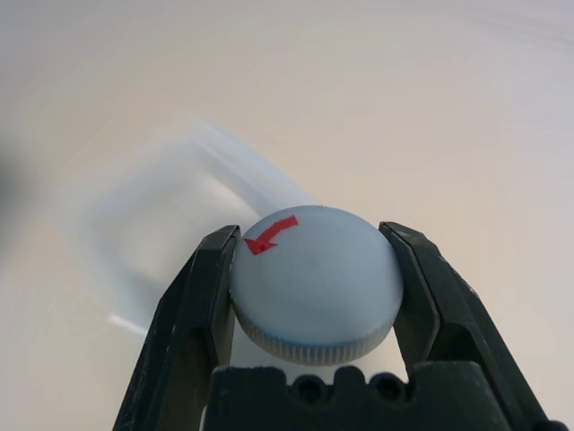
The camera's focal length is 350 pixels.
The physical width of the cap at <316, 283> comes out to 0.048 m.
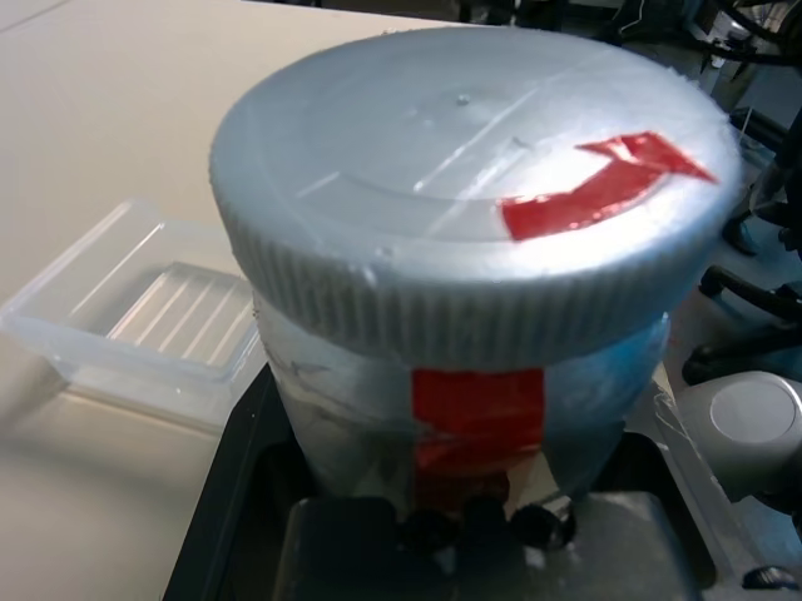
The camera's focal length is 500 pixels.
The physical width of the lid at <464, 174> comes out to 0.058 m.
